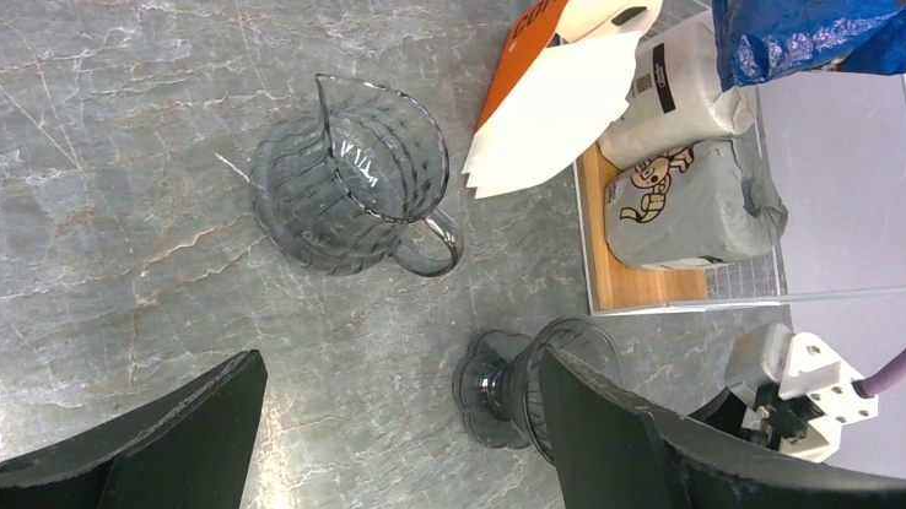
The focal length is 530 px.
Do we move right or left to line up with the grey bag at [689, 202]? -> Right.
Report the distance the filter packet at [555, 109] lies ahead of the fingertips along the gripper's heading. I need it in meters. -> 0.280 meters.
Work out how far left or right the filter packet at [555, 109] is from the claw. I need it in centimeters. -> 11.4 centimeters right.
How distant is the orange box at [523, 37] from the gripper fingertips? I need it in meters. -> 0.382 meters.
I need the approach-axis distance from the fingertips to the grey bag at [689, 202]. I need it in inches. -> 10.0 inches.
